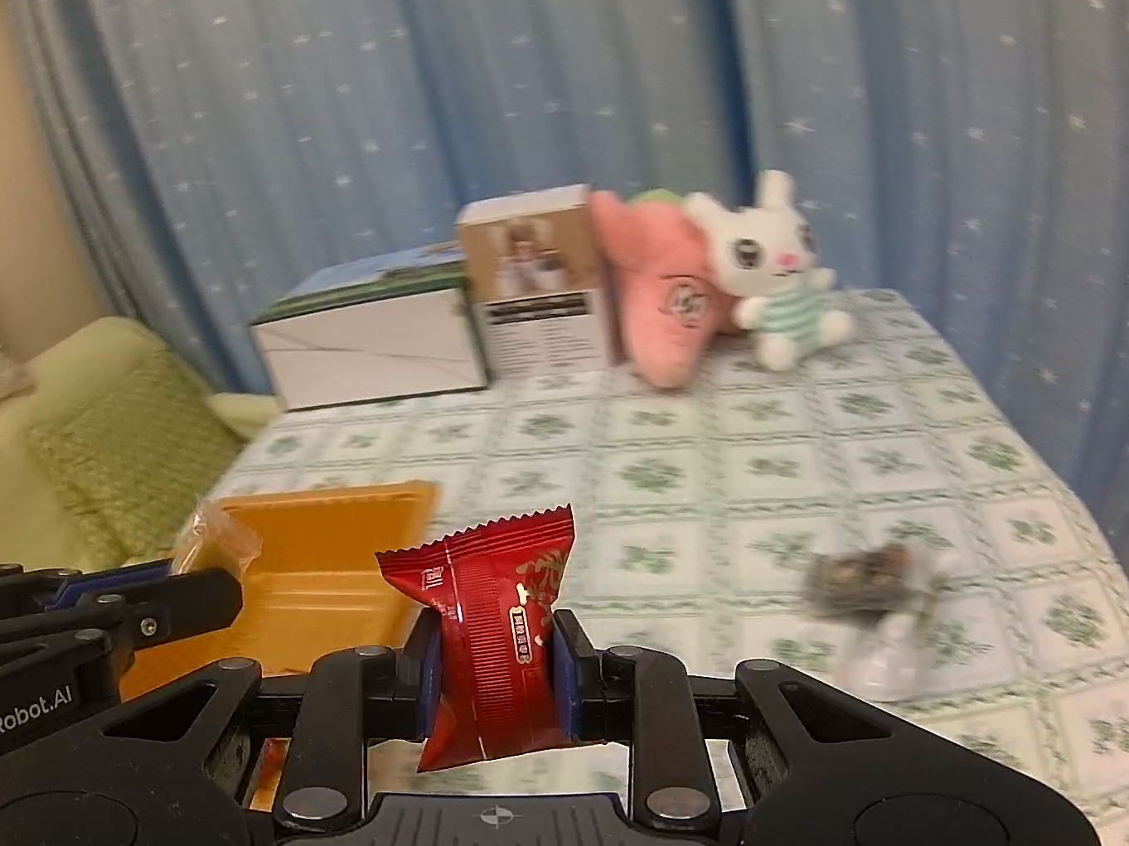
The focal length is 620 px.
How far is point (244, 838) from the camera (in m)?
0.05
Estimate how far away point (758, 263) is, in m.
0.53
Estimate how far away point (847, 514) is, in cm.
40.0
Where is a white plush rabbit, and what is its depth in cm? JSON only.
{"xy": [762, 248], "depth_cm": 52.0}
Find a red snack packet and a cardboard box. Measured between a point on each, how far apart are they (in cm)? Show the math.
Red snack packet: pixel (490, 577), depth: about 13.7 cm
Cardboard box: pixel (380, 327), depth: about 66.0 cm
Gap across the image: about 22.3 cm
Depth gap = 66.0 - 13.7 = 52.3 cm
Distance = sqrt(gap across the image^2 + depth gap^2) = sqrt(22.3^2 + 52.3^2) = 56.9 cm
